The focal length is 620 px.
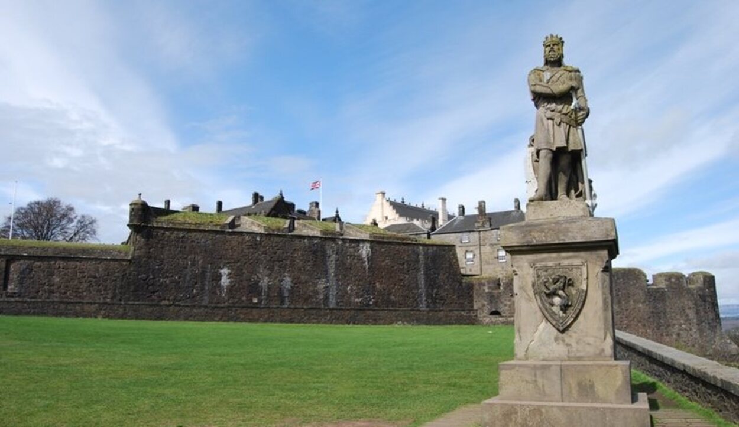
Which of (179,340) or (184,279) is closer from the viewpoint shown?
(179,340)

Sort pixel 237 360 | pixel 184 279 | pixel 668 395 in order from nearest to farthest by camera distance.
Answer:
pixel 668 395 < pixel 237 360 < pixel 184 279

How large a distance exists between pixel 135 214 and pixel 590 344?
93.2 ft

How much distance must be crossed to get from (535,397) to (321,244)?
3029 cm

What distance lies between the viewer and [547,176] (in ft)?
21.9

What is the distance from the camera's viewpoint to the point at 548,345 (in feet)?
19.8

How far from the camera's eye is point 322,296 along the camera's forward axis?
3506 cm

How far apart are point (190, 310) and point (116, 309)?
340 centimetres

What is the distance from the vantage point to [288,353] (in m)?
14.2

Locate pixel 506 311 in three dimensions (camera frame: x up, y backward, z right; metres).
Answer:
(-6.14, -38.88, 8.60)

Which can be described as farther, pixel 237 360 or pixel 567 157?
pixel 237 360

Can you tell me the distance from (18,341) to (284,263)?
2100cm

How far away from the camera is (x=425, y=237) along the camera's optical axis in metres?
62.8

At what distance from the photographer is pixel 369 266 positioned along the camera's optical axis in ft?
121

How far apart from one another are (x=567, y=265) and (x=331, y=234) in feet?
100

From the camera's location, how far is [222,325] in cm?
2642

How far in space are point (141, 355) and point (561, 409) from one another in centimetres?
959

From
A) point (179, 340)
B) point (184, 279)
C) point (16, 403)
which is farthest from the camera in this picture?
point (184, 279)

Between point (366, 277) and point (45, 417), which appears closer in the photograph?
point (45, 417)

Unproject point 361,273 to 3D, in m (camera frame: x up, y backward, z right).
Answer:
(-3.55, -36.56, -0.47)

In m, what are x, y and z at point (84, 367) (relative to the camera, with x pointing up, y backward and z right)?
(-2.60, -10.45, -4.79)

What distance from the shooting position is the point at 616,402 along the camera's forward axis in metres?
5.54

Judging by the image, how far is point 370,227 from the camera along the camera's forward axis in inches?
1677
